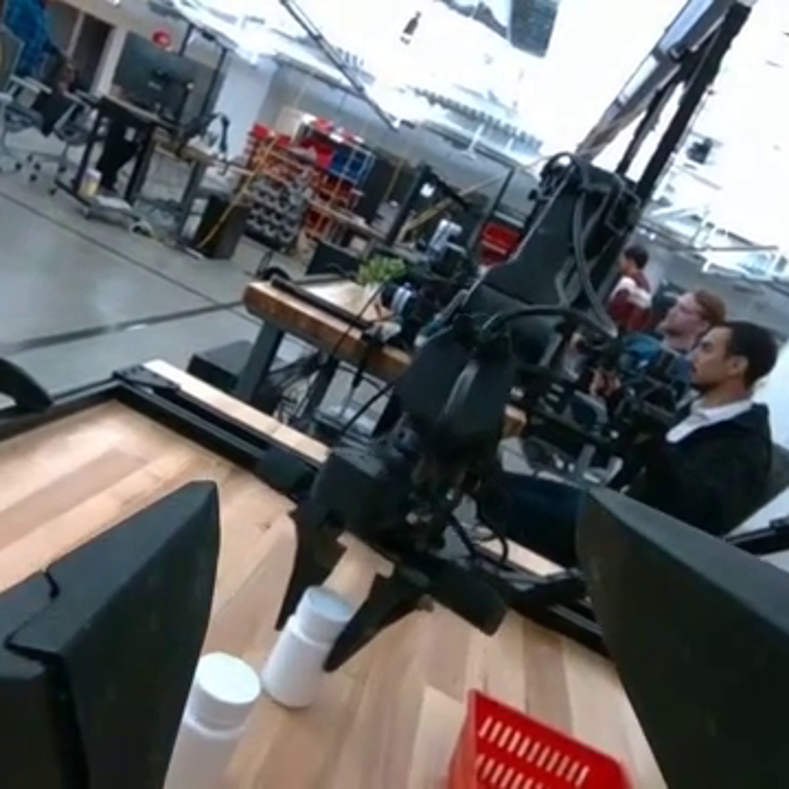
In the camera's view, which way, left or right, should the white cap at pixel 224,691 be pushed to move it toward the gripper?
right
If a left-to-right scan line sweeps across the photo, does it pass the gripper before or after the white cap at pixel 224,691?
after
